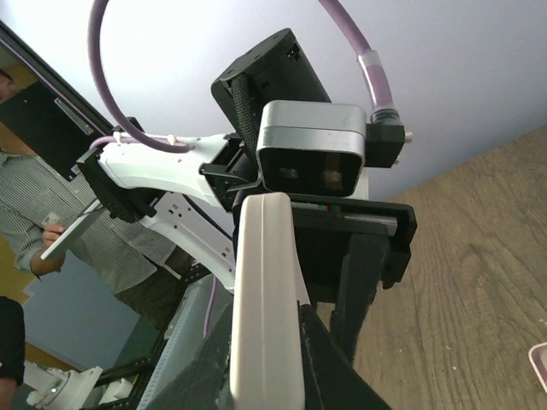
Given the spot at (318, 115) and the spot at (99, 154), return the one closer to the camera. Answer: spot at (318, 115)
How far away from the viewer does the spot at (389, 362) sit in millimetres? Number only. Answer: 451
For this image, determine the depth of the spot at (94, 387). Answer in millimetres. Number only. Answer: 984
